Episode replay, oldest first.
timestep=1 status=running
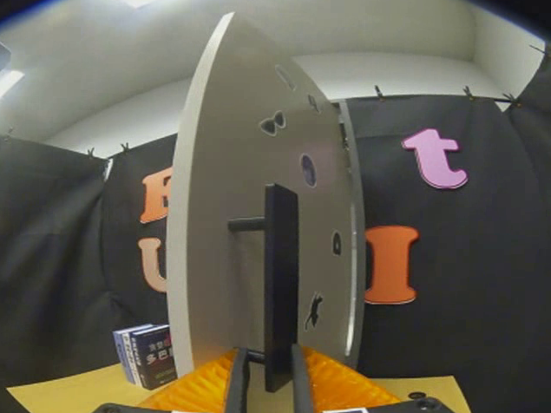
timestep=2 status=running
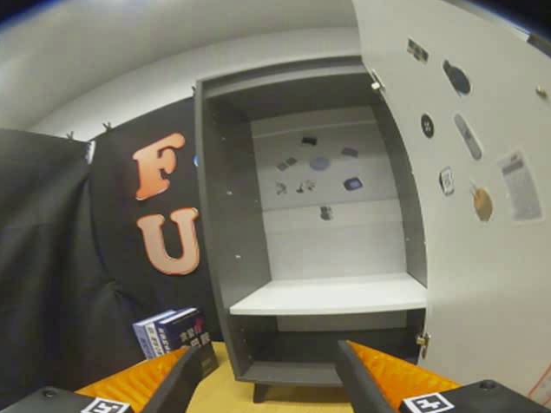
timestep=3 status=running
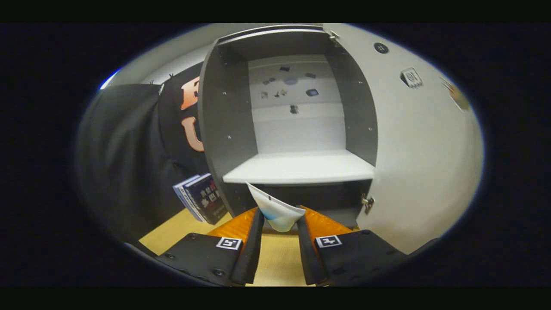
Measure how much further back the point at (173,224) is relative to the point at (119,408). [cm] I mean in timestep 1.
Approximately 7.2 centimeters

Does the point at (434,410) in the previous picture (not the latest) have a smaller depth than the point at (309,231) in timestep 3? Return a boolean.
True

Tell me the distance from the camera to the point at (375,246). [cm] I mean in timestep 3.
Approximately 5.3 centimeters

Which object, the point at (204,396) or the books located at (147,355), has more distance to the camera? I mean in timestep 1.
The books located at (147,355)

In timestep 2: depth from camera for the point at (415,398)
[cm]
Approximately 6.3 centimeters

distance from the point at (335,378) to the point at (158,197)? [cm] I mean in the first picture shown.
Approximately 87.7 centimeters

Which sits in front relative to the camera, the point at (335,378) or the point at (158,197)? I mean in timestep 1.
The point at (335,378)

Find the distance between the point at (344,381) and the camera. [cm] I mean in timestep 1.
Approximately 8.8 centimeters

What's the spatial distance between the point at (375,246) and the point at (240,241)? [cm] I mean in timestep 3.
Approximately 8.4 centimeters

